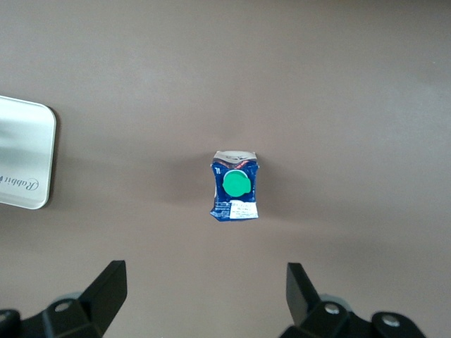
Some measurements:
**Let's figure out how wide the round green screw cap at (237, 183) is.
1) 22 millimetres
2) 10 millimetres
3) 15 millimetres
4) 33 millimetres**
4) 33 millimetres

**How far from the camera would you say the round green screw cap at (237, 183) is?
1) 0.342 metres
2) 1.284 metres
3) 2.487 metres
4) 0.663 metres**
1) 0.342 metres

